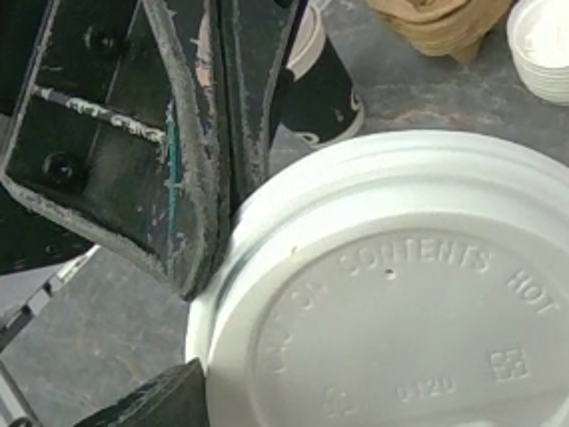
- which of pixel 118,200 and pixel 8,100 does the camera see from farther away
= pixel 8,100
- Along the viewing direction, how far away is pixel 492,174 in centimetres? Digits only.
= 13.3
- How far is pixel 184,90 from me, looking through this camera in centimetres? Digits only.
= 16.6
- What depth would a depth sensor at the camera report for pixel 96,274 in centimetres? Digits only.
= 83.9
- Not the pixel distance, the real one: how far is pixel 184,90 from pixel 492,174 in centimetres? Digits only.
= 6.2
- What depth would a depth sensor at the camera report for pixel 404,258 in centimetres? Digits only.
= 13.5
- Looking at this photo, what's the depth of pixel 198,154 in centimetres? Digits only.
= 15.8
